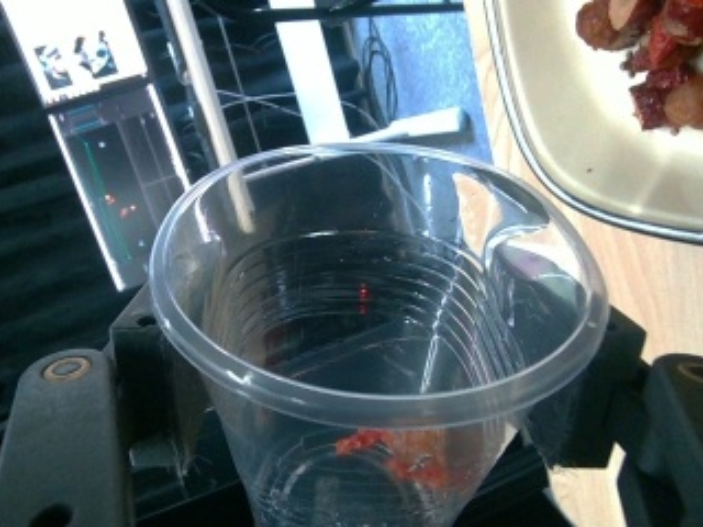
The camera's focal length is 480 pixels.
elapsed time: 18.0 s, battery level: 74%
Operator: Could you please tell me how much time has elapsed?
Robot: The elapsed time is 18.0 seconds.
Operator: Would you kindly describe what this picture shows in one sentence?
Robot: A black robotic gripper holds a clear plastic cup, with a plate of reddish food pieces on a light wooden surface at the upper right and a lit screen at the upper left.
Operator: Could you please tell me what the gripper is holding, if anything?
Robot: A clear plastic cup.
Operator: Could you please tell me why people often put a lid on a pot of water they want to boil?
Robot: A lid traps heat and steam, so the water comes to the boil faster.
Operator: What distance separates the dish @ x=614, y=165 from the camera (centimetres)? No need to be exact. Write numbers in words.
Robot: Fifteen centimetres.
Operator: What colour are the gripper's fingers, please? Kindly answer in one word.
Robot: Black
